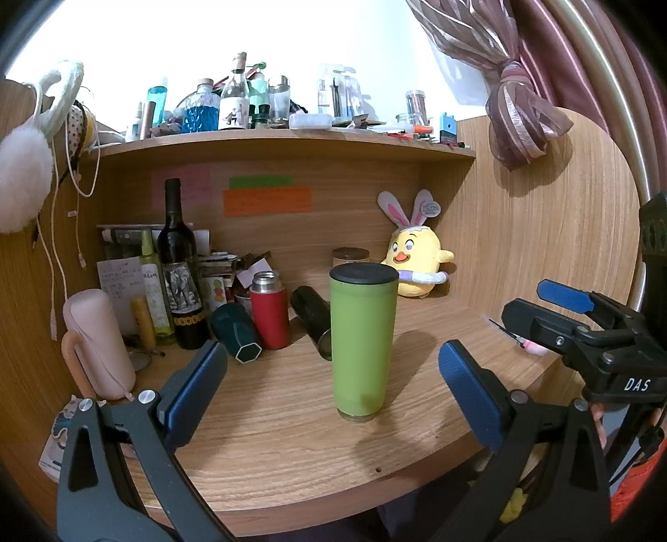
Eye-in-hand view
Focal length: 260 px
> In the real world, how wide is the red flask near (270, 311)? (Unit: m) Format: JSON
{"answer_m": 0.059}
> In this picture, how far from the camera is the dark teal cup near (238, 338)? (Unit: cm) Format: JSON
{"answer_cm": 36.2}
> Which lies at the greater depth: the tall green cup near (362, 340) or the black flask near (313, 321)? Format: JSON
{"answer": "black flask"}
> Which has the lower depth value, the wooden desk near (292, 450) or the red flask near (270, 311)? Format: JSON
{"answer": "wooden desk"}
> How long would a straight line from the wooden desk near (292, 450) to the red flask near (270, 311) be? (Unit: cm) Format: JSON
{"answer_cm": 22.0}
